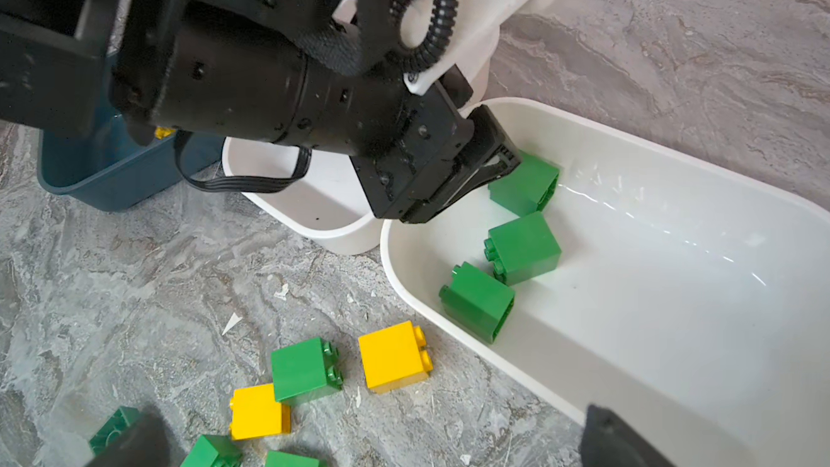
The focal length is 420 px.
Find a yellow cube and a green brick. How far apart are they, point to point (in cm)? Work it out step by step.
Yellow cube: at (395, 358), depth ≈ 28.0 cm
Green brick: at (306, 377), depth ≈ 28.9 cm
Difference across the image ≈ 6.2 cm
Depth difference = 28.9 − 28.0 = 0.9 cm
Total distance = √(difference across the image² + depth difference²) = √(6.2² + 0.9²) = 6.3 cm
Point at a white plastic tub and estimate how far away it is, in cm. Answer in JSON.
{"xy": [710, 311], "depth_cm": 26.9}
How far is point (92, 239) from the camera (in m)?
0.440
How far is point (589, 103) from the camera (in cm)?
36.6
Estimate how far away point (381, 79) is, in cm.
18.1
